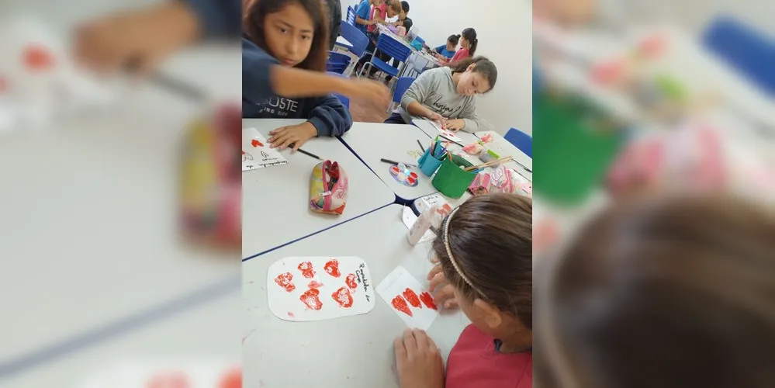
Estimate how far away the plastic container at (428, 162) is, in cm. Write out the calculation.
Edge pixels: (437, 156), (423, 173)
Physical size ≈ 8.0 cm
Apparent size = √((437 − 423)² + (173 − 156)²) = 22 px
Focal length ≈ 390 px
Distance from the camera = focal length × physical size / apparent size = 390 × 8.0 / 22 = 141.8 cm
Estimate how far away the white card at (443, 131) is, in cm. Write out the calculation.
Edge pixels: (429, 122), (462, 140)
Physical size ≈ 19.5 cm
Apparent size = √((462 − 429)² + (140 − 122)²) = 38 px
Distance from the camera = focal length × physical size / apparent size = 390 × 19.5 / 38 = 200.1 cm
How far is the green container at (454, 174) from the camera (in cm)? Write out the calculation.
Edge pixels: (465, 159), (442, 194)
Physical size ≈ 14.0 cm
Apparent size = √((465 − 442)² + (194 − 159)²) = 42 px
Distance from the camera = focal length × physical size / apparent size = 390 × 14.0 / 42 = 130.0 cm
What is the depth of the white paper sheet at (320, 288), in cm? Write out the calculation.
Edge pixels: (266, 289), (373, 288)
Physical size ≈ 22.5 cm
Apparent size = √((373 − 266)² + (289 − 288)²) = 107 px
Distance from the camera = focal length × physical size / apparent size = 390 × 22.5 / 107 = 82.0 cm
